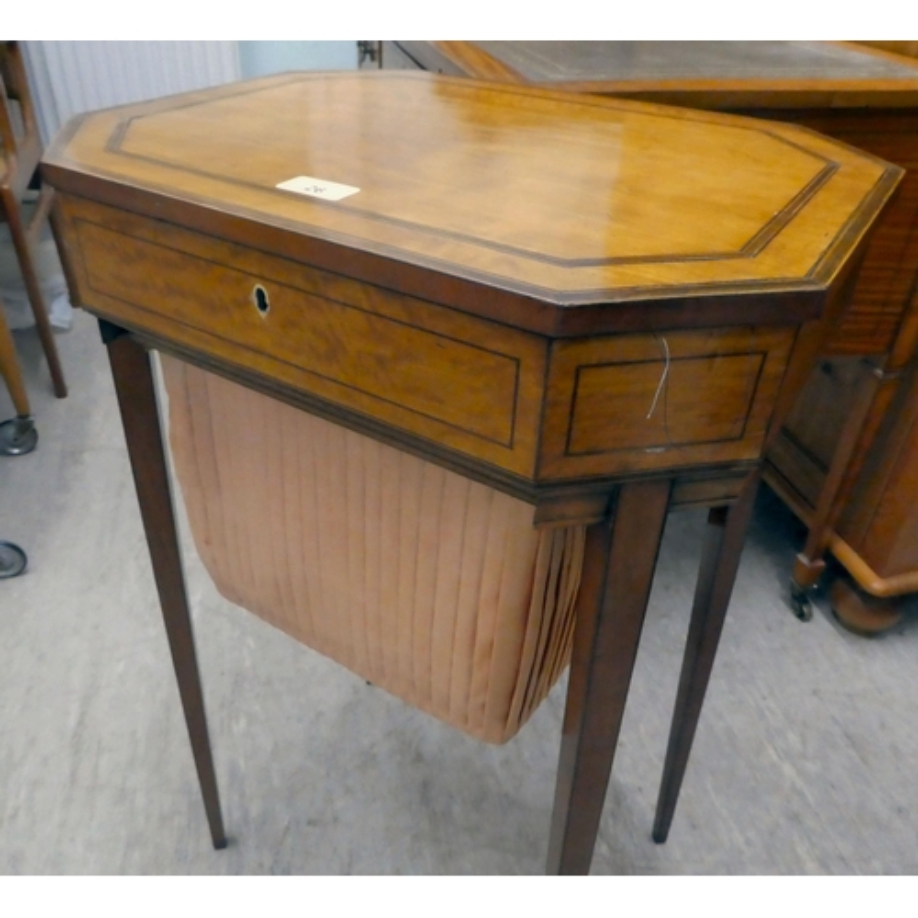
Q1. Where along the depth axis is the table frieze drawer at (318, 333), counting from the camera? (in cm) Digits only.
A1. 70.0

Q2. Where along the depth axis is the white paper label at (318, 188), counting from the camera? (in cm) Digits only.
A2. 72.4

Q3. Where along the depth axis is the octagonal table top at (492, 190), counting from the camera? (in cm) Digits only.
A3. 74.0

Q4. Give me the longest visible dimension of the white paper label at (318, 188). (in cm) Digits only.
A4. 4.5

